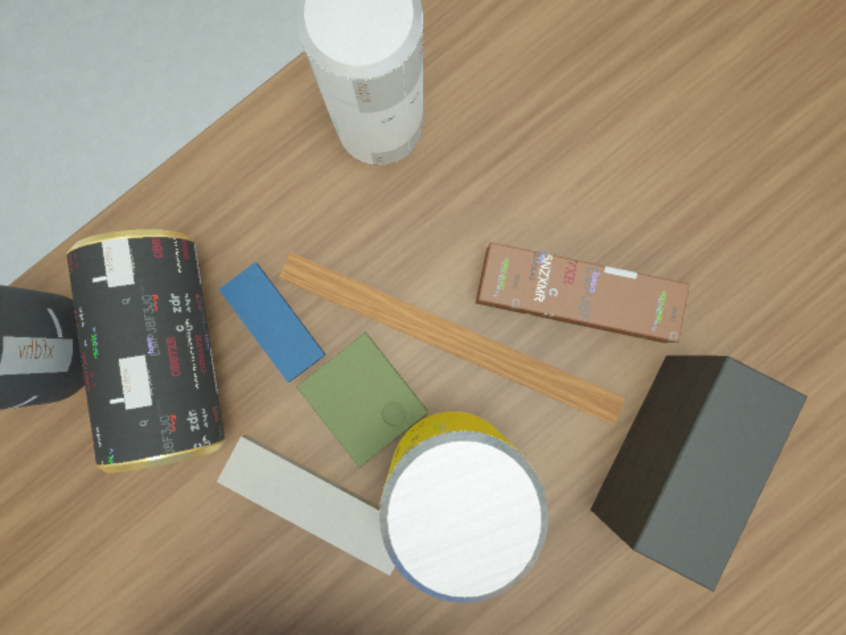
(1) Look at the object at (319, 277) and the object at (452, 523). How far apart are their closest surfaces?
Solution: 0.03 m
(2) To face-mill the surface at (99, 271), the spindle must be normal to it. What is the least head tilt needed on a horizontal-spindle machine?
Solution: 81°
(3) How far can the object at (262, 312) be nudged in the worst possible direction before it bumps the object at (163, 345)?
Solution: 0.01 m
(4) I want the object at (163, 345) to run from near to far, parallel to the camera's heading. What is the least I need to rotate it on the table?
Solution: 8°
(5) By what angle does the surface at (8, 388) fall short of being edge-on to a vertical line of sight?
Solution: 0°
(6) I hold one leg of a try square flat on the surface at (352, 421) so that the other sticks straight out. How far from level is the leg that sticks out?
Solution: 90°
